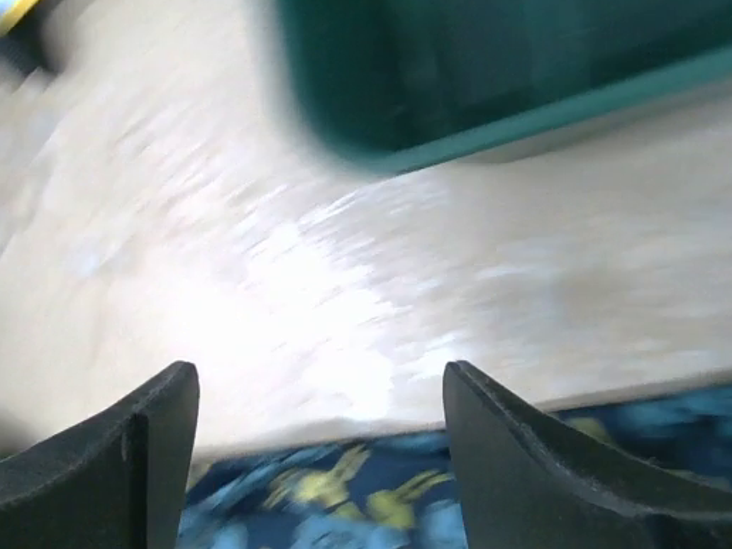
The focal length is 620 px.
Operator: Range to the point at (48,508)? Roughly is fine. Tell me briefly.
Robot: The scene depth at the point at (48,508) is 7 cm.
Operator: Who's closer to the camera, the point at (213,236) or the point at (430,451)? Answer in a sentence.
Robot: Of the point at (213,236) and the point at (430,451), nearest the camera position is the point at (430,451).
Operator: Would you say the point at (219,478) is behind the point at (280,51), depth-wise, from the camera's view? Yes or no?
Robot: yes
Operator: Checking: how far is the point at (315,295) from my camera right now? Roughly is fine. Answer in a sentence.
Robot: As far as I can tell, the point at (315,295) is 25 cm from the camera.
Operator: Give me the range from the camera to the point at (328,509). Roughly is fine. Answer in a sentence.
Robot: In camera coordinates, the point at (328,509) has a depth of 24 cm.
